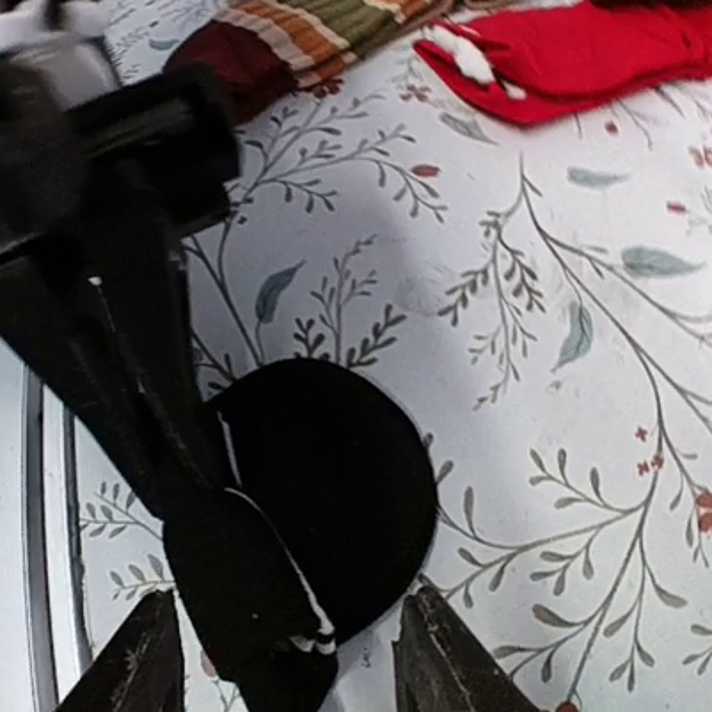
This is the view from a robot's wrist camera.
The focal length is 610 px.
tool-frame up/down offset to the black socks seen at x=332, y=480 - 2.3 centimeters down
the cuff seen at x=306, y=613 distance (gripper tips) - 4.1 centimeters
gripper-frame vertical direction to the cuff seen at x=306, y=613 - down
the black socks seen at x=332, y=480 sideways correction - 1.3 centimeters right
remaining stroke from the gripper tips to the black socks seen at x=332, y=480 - 6.2 centimeters
